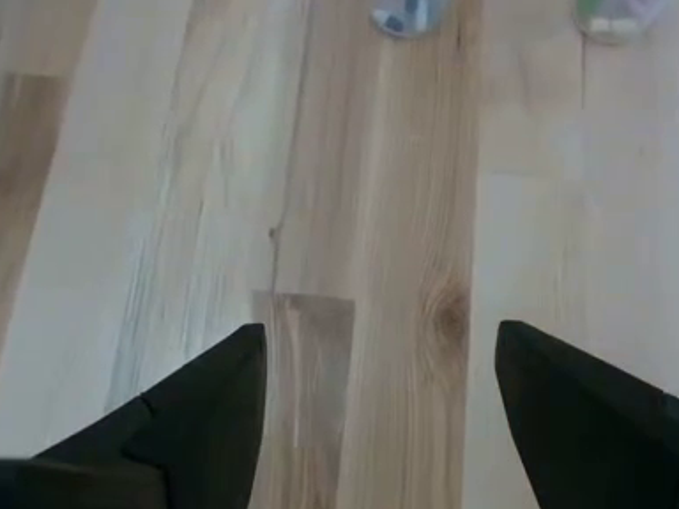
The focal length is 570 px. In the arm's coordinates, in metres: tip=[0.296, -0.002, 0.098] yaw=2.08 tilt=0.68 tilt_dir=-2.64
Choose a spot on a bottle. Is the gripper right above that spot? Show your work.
Bottle: at (400, 7)
Where the gripper would land: (357, 397)
Gap right in the image ≈ 0.021 m
Gap up in the image ≈ 0.159 m
Image right, in the arm's axes = (cos(yaw), sin(yaw)) = (cos(2.08), sin(2.08)) = (-0.487, 0.873)
Image up, in the arm's axes = (-sin(yaw), cos(yaw)) = (-0.873, -0.487)
Move = gap right · image right + gap up · image up = 0.021 · (-0.487, 0.873) + 0.159 · (-0.873, -0.487) = (-0.149, -0.059) m
Target = tip + move = (0.296, -0.002) + (-0.149, -0.059) = (0.147, -0.061) m
Distance to move = √((-0.149)² + (-0.059)²) = 0.160 m
Lined up (within 0.02 m)? 0.160 ≥ 0.02, so no
